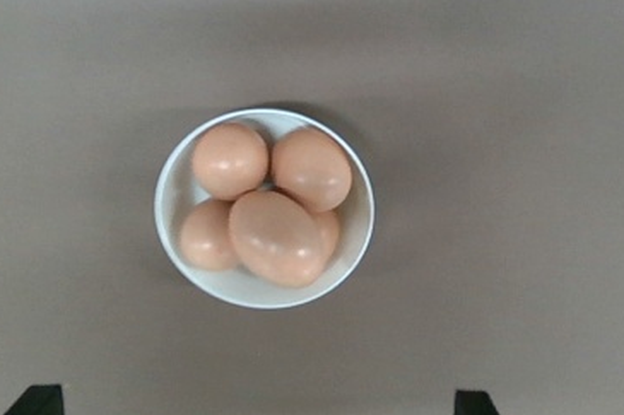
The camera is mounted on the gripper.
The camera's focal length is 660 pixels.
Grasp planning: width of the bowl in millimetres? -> 123 millimeters
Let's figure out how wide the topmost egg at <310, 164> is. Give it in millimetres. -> 46 millimeters
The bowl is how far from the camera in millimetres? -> 391 millimeters
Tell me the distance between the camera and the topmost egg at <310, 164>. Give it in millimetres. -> 354 millimeters
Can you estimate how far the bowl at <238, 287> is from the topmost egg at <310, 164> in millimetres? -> 92 millimeters
